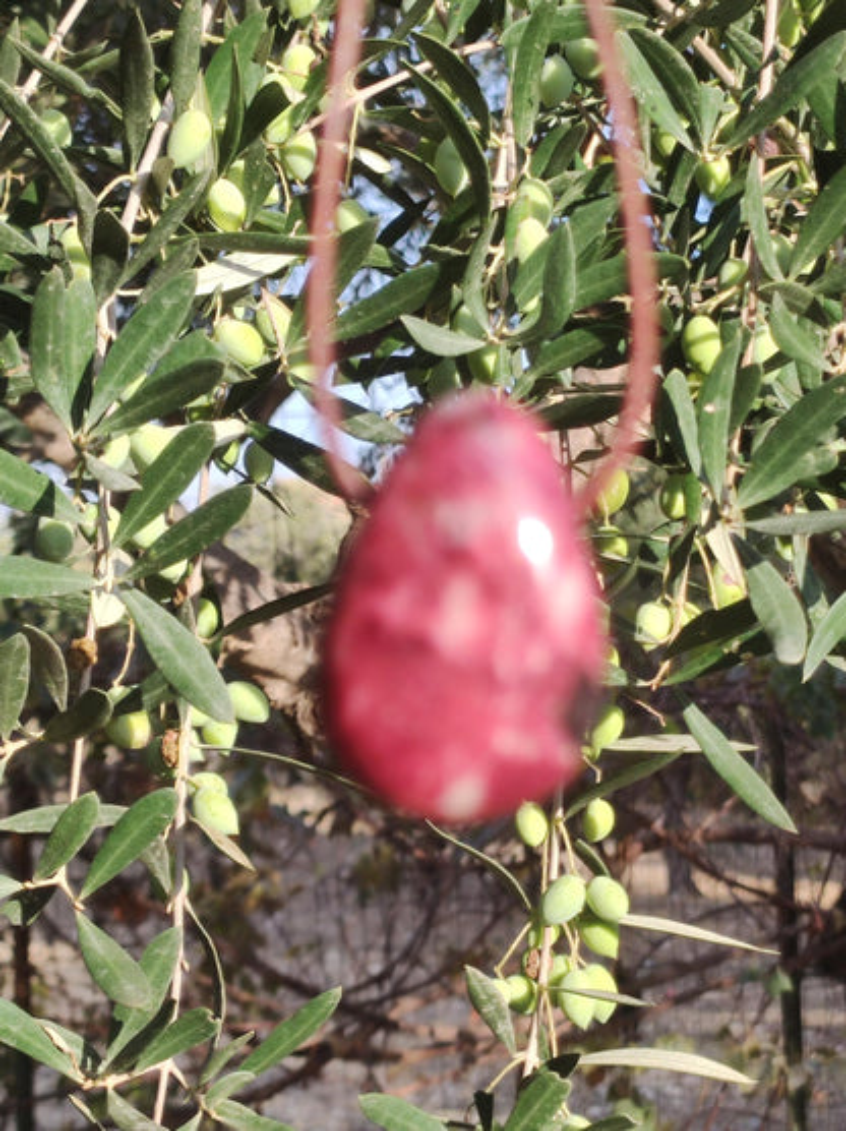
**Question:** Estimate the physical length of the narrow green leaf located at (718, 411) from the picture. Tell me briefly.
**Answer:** It's 4.9 cm long.

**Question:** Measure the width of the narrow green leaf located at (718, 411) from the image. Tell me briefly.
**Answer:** My estimate is 0.9 cm.

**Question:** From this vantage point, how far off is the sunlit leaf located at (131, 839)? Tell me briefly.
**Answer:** I'd estimate 66.7 cm.

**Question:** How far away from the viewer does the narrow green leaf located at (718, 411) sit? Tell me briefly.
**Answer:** About 62.9 cm from the camera.

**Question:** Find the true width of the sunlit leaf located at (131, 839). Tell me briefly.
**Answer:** About 1.1 cm, judging by the image.

